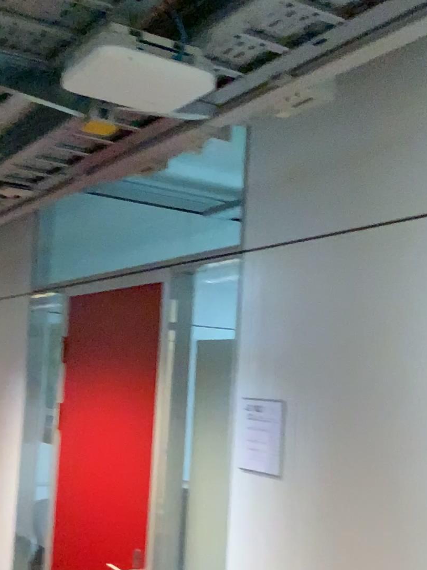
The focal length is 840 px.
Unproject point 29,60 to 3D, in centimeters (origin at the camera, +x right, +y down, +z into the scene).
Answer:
(-34, -41, 158)

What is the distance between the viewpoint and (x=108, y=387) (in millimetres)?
3321

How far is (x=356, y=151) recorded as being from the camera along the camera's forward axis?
2.13m

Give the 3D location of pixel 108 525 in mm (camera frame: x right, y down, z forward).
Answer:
(-402, 917, 3182)

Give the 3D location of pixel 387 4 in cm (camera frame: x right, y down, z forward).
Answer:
(26, -42, 128)

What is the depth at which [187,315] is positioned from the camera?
295 cm

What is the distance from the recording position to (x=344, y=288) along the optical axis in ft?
6.94

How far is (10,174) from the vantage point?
2526 mm

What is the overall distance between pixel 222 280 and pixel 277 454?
30.2 inches

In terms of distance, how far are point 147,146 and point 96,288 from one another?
142cm

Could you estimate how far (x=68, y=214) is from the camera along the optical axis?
4.11 m

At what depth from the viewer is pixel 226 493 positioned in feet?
8.61

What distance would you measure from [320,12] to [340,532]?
1.25 m

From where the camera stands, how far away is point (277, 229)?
2.41 meters

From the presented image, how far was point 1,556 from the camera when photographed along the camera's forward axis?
4328mm
